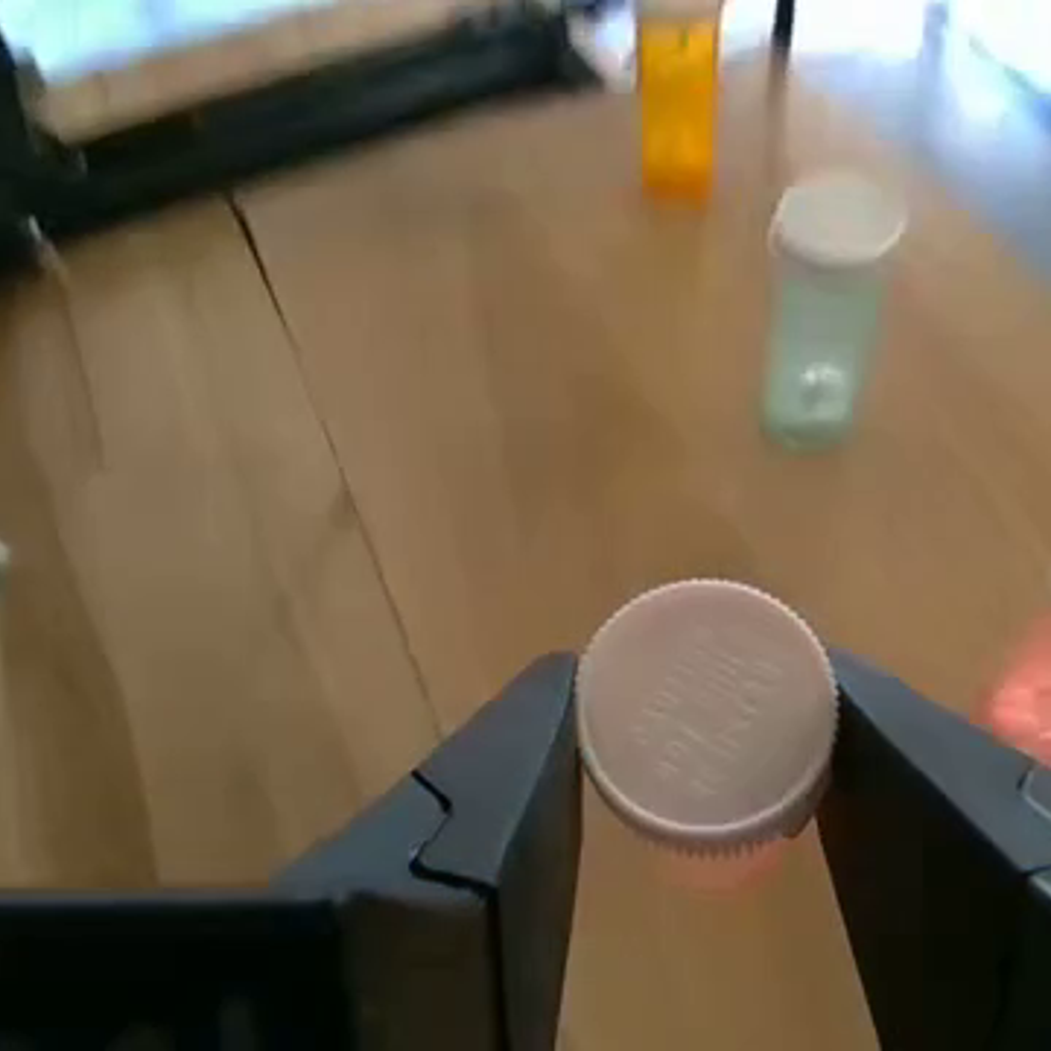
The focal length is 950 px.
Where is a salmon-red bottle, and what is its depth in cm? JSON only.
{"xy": [705, 725], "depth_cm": 9.1}
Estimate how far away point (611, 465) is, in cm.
23.7
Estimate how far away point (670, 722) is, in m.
0.091
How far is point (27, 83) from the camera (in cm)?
59.7
